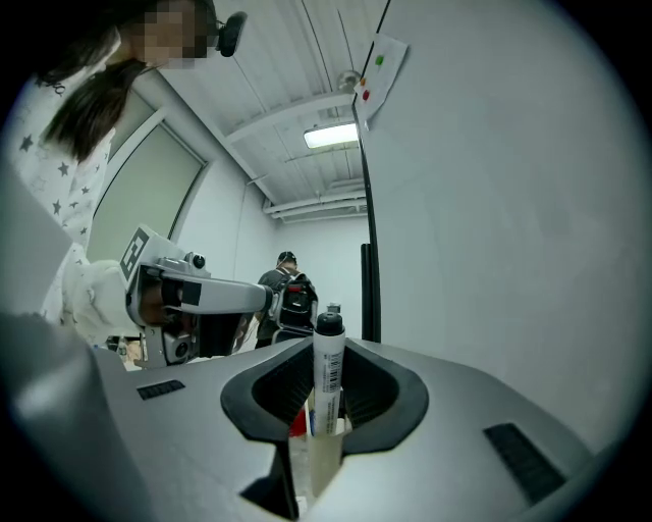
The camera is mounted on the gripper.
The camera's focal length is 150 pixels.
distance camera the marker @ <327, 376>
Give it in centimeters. 8.4 centimeters
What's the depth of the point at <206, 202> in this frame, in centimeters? 135.3 centimeters
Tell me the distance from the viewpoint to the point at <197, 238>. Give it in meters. 1.288 meters
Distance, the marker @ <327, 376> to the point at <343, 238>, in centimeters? 216.6 centimeters
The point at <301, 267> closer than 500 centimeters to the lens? yes
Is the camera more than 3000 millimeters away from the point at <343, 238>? no
